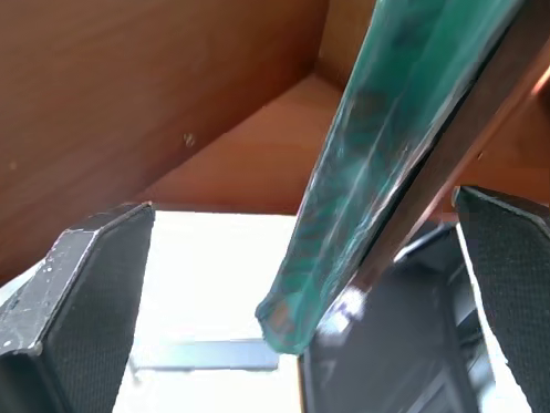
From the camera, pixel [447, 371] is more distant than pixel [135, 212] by 71.8 cm.
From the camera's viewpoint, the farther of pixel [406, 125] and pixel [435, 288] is pixel [435, 288].
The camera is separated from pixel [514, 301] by 8.4 cm.
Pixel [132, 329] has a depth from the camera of 8.9 cm.
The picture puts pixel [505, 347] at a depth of 8.9 cm.
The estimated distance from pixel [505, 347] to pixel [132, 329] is 7.5 cm.
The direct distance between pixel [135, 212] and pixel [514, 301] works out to 7.8 cm.
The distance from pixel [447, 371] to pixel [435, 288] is 14.9 cm.
